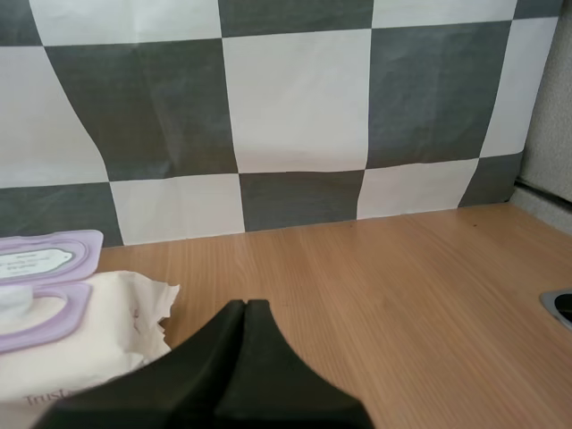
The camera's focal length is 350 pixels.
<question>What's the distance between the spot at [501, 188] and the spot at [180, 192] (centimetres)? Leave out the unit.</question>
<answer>44.8</answer>
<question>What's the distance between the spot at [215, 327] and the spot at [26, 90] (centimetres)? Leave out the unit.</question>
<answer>37.0</answer>
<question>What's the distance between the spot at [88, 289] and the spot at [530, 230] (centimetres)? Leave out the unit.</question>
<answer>51.0</answer>
